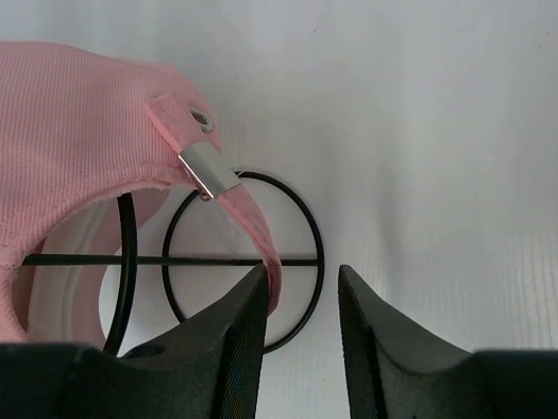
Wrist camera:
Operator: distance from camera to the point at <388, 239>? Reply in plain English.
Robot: The camera is separated from the point at <388, 239> by 28.8 cm.
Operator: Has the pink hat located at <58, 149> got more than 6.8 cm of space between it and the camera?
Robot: yes
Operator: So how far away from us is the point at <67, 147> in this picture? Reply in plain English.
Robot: In this image, the depth of the point at <67, 147> is roughly 13.9 cm.
